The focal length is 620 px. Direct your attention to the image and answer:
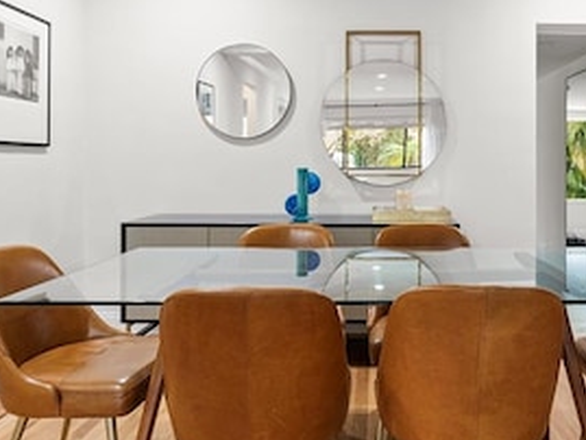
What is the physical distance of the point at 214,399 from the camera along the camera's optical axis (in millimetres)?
1619

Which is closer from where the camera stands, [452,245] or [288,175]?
[452,245]

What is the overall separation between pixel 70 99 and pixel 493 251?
2782 mm

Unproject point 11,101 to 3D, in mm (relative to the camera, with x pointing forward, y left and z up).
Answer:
(3415, 1402, 622)

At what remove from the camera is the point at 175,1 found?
160 inches

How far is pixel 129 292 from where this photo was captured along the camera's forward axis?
6.21 ft

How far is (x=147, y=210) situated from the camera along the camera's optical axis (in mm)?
4212

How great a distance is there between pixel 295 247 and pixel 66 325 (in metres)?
1.03

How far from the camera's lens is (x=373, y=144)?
3995mm

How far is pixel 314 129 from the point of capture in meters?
4.05

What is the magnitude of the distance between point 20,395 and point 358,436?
1289 millimetres

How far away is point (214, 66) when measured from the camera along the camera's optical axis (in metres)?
4.08

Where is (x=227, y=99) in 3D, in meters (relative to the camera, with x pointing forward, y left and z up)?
(4.09, 0.39, 0.79)

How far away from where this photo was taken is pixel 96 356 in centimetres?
220

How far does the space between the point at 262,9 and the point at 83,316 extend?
7.80 ft

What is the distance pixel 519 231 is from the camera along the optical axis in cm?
391

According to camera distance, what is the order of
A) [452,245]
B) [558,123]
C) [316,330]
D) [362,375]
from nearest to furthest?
[316,330], [452,245], [362,375], [558,123]

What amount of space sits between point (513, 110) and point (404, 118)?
72 centimetres

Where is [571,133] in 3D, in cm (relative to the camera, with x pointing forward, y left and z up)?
(783, -378, 116)

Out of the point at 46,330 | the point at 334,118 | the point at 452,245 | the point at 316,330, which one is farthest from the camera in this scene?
the point at 334,118

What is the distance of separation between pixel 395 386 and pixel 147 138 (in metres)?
2.99

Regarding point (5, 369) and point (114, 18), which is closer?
point (5, 369)

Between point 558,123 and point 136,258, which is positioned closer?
point 136,258
